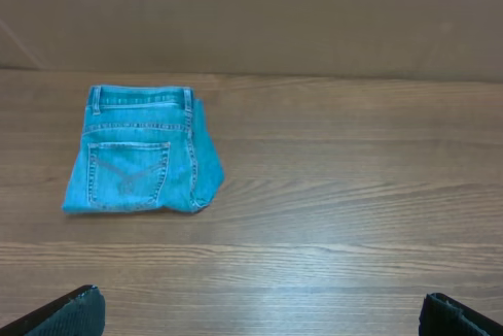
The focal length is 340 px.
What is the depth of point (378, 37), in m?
0.646
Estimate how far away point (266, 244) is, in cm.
57.6
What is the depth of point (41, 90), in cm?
68.8
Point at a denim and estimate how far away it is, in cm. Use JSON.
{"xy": [147, 168], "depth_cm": 57.4}
